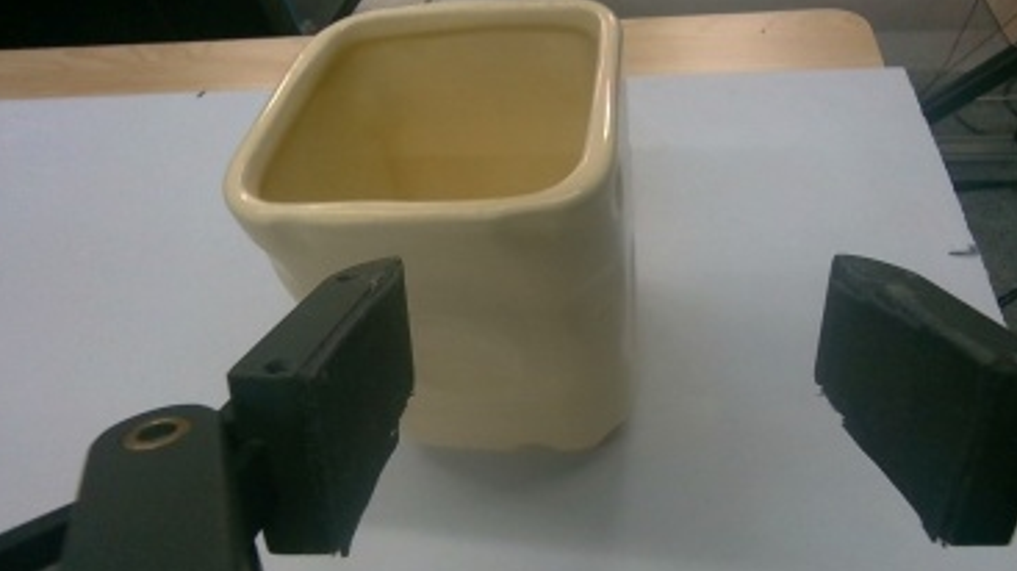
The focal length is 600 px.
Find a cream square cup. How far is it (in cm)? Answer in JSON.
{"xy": [461, 217], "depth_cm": 11.2}
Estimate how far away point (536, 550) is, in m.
0.178
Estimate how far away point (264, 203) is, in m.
0.120
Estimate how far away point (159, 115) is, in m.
0.353
